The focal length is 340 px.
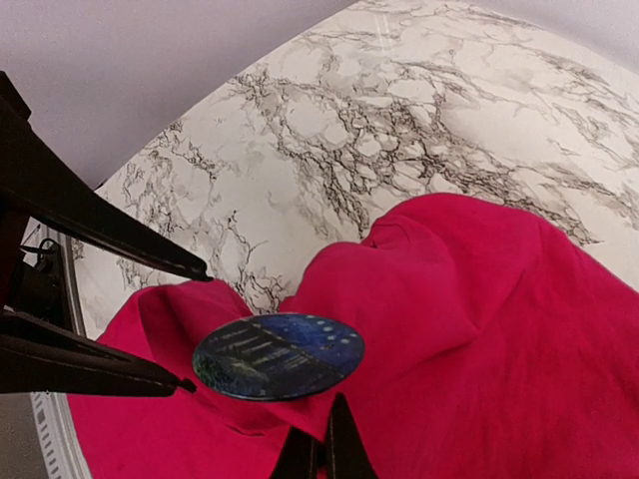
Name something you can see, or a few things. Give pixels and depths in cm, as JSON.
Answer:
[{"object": "single brooch", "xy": [278, 356], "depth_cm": 7.7}]

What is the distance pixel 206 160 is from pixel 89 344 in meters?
0.344

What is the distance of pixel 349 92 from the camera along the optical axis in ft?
1.235

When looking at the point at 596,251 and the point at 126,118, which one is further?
the point at 126,118

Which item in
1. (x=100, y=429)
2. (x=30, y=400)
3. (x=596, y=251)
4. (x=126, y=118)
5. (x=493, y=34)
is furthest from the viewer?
(x=126, y=118)

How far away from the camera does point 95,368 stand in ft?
0.215

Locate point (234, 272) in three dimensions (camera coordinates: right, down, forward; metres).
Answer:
(-0.068, 0.032, 0.299)

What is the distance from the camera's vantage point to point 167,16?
0.431 m

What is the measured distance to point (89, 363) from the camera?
0.221 ft

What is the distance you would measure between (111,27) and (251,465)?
1.874 ft

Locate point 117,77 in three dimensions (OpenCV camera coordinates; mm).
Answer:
(-305, -251, 442)

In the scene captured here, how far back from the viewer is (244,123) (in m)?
0.410

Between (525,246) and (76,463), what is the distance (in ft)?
1.463

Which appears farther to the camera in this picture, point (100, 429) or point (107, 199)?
point (107, 199)

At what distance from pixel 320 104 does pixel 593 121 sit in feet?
1.003

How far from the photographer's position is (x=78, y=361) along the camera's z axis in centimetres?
6.5

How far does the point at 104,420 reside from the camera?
0.836 feet

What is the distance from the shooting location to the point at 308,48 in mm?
465
